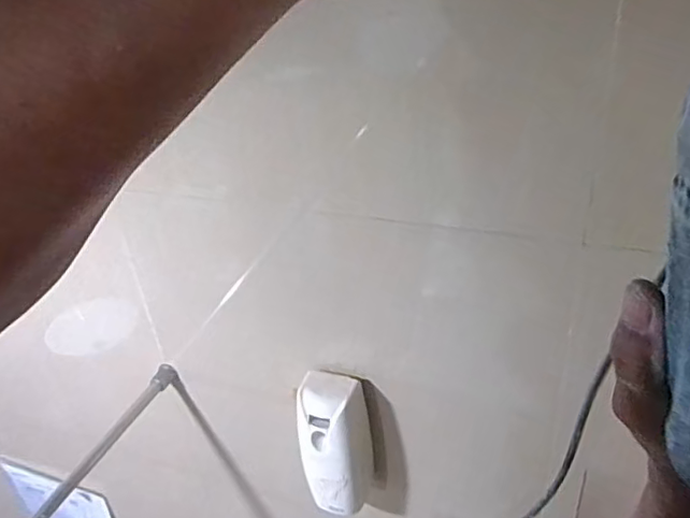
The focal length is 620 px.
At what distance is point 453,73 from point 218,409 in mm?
669

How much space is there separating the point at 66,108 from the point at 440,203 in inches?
32.30

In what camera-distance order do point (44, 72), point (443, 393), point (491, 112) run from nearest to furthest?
point (44, 72) → point (491, 112) → point (443, 393)

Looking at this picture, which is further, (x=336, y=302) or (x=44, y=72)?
(x=336, y=302)

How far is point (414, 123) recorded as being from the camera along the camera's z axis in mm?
929

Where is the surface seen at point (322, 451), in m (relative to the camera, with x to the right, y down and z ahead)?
(-0.030, 0.260, 0.836)

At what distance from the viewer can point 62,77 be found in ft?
0.540

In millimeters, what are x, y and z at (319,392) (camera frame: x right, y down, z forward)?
(-33, 178, 821)

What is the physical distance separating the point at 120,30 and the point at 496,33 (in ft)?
2.522

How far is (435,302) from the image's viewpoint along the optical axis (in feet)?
3.240

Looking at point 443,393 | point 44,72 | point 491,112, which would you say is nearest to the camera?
point 44,72

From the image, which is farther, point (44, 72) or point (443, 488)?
point (443, 488)

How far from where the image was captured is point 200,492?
3.695 feet

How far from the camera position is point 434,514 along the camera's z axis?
1025mm

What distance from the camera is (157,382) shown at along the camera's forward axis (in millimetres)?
971

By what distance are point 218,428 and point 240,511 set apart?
0.168 metres

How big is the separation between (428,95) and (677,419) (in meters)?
0.755

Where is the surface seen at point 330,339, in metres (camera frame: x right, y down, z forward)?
(-0.024, 0.136, 1.052)

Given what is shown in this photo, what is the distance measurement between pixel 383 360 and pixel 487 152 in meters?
0.379

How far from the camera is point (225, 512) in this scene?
3.681 ft

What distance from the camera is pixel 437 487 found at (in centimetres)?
101.8

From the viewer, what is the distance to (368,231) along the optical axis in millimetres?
1004

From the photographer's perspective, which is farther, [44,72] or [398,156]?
[398,156]
